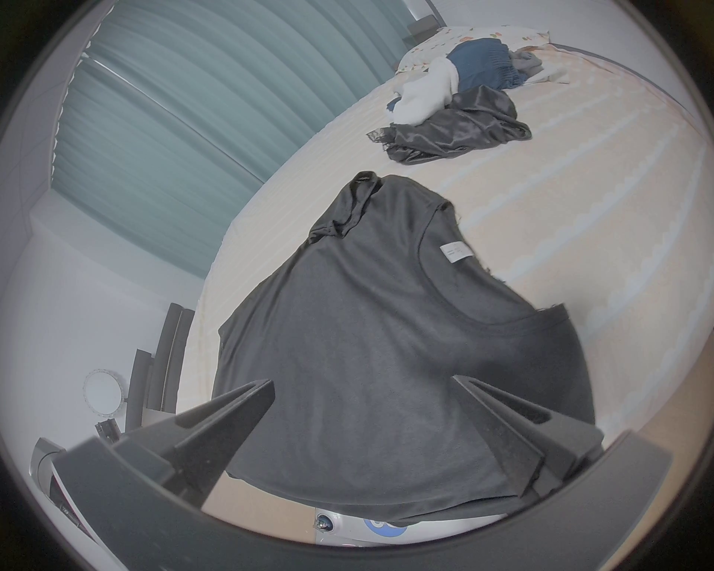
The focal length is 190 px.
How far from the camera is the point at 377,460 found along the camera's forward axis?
0.141 metres

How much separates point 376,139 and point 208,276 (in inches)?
48.40

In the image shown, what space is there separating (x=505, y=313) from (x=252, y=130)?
1.752 m

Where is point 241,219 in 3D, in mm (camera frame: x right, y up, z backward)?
(-739, 428, -1089)

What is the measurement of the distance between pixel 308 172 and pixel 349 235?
47.8 cm

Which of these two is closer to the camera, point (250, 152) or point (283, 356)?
point (283, 356)

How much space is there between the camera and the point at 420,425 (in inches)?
5.39

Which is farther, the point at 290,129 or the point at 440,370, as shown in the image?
the point at 290,129

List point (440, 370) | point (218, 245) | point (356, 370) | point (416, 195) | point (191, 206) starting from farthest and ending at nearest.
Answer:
point (218, 245)
point (191, 206)
point (416, 195)
point (356, 370)
point (440, 370)

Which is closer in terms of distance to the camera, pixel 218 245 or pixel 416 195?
pixel 416 195

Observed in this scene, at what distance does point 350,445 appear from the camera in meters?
0.162

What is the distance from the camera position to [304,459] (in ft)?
0.594

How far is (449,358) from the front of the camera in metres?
0.148

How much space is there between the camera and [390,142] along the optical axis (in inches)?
11.76

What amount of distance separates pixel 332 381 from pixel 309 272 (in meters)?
0.180

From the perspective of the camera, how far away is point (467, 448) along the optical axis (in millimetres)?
107

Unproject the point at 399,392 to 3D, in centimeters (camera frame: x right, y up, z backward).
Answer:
(4.0, -9.7, -16.0)

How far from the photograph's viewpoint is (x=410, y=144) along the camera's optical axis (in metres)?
0.265

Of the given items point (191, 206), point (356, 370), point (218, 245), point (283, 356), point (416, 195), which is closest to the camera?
point (356, 370)

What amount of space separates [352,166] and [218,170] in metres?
1.549

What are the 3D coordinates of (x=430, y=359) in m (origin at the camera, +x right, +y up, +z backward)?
(0.065, -0.064, -0.157)

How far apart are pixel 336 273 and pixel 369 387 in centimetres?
15.7

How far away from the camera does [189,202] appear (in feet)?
4.477
